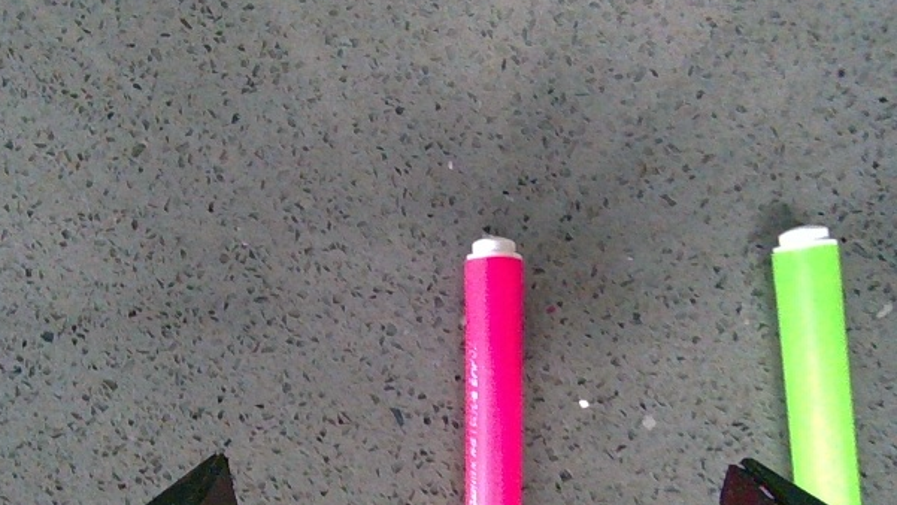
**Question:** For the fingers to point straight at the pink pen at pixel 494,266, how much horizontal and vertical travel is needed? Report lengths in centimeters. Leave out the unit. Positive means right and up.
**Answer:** 1.1, 0.9

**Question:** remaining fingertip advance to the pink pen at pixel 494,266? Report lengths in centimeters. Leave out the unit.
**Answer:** 6.9

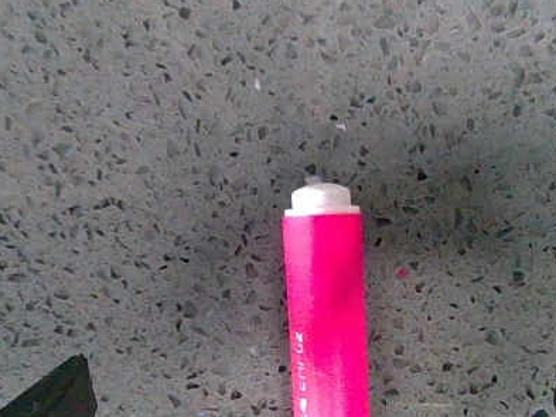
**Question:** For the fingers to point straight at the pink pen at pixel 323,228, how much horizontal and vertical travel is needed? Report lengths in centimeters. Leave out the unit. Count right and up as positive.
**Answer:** 0.2, 1.9

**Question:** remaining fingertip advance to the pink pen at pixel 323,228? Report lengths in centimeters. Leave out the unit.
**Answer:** 1.9

